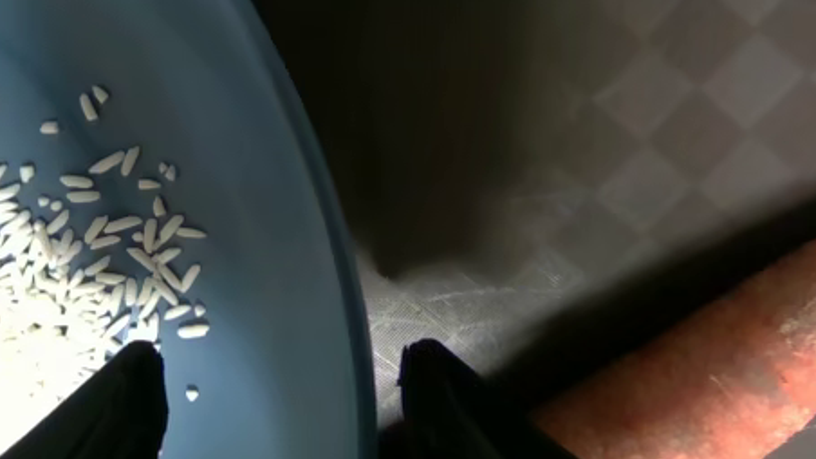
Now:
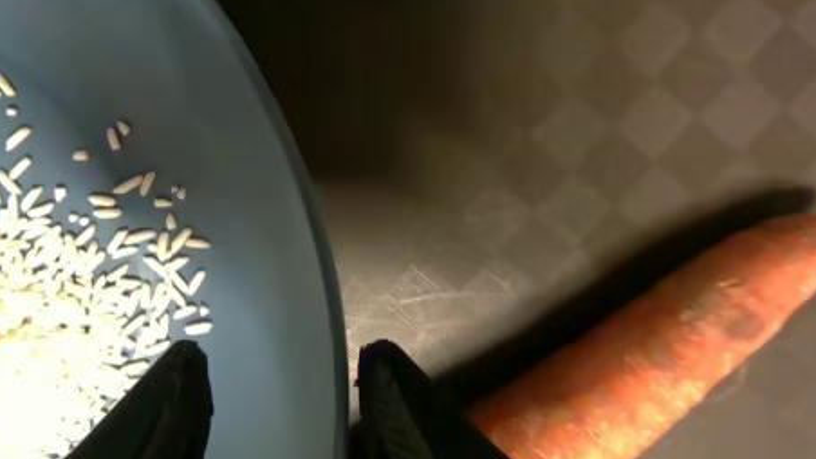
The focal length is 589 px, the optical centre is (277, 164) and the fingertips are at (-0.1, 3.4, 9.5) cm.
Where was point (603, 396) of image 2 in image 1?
[681, 424]
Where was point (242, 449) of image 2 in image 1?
out of view
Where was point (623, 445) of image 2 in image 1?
out of view
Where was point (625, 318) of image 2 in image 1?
[707, 326]
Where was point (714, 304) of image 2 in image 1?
out of view
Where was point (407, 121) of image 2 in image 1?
[439, 82]
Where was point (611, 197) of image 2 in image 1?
[690, 176]
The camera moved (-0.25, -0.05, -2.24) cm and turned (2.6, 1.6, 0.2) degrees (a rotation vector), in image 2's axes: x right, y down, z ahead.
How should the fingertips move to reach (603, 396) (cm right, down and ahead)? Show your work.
In image 1: (681, 424)
Lens distortion: small
Without the rotation = (681, 424) rotated by (-2.6, -1.6, -0.2) degrees = (666, 450)
Disparity in x = 666 - 603 = 63 px
Pixels from centre = 666 - 277 = 389 px
Depth = (focal length * move right - pixels from centre * move ahead) / disparity = (589 * (-0.25) - 389 * (-2.24)) / 63 = (-147.25 - (-871.36)) / 63 = 724.11 / 63 = 11.5 cm
Right of the camera ≈ 6.5 cm
Down from the camera ≈ 4.6 cm
From the fingertips = (right, down, depth) - fingertips = (6.5, 4.6, 11.5) - (-0.1, 3.4, 9.5) = (6.6, 1.2, 2.0) cm
Would the fingertips close on that exact spot? no
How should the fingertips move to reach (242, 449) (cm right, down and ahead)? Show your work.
In image 1: out of view, so can't triangulate
Depth ≈ 13.1 cm
Right of the camera = (x - centre x) * depth / focal length = (242 - 277) * 13.1 / 589 = -0.8 cm
Down from the camera = (y - centre y) * depth / focal length = (449 - 164) * 13.1 / 589 = 6.3 cm
From the fingertips = (right, down, depth) - fingertips = (-0.8, 6.3, 13.1) - (-0.1, 3.4, 9.5) = (-0.7, 2.9, 3.6) cm
Would the fingertips close on that exact spot? no
